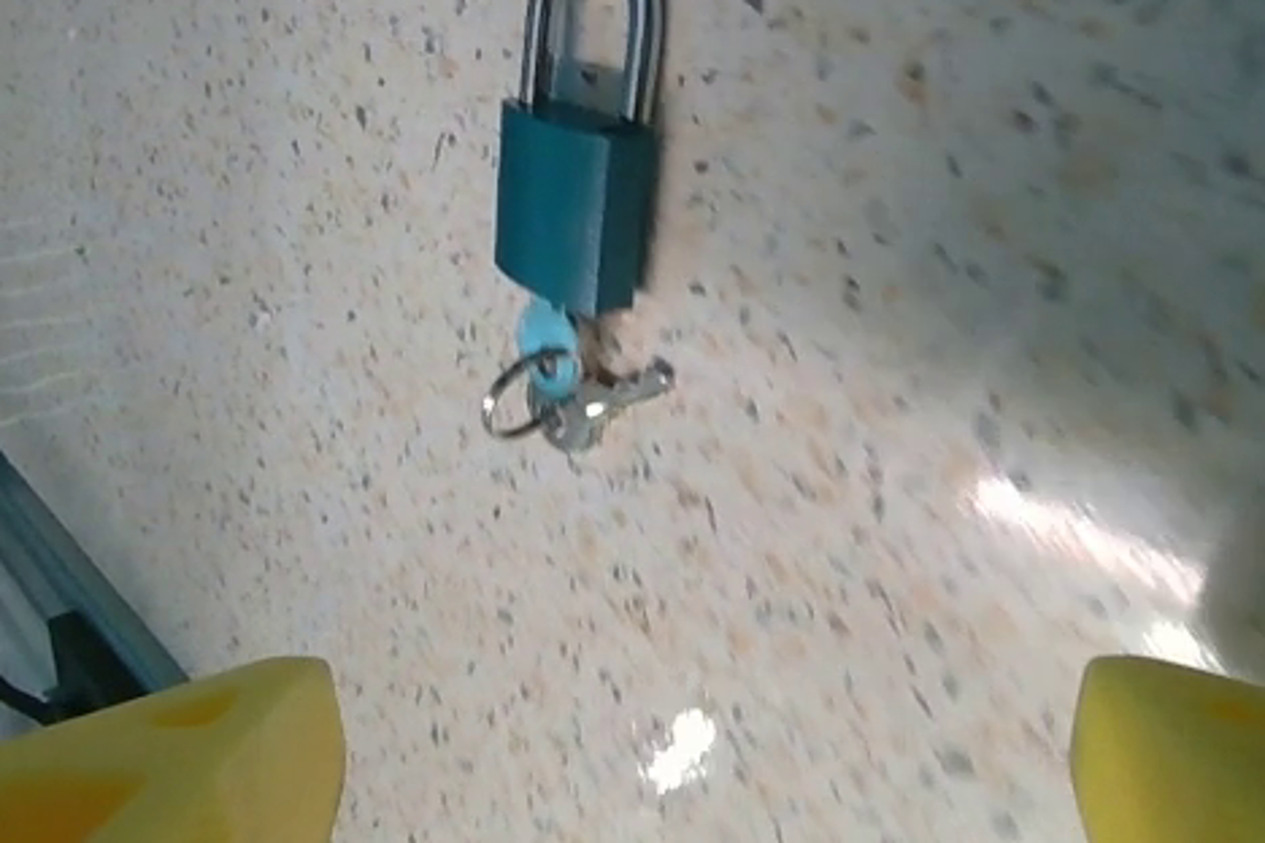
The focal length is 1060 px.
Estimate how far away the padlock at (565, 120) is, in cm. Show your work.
Actual span ≈ 2.0 cm
Edge pixels: (504, 117), (649, 126)
Span in pixels = √((649 − 504)² + (126 − 117)²) = 145 px
Distance from the camera = focal length × actual span / span in pixels = 1060 × 2.0 / 145 = 14.6 cm
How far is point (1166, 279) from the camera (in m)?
0.095
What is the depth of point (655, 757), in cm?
16.4
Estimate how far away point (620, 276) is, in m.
0.138
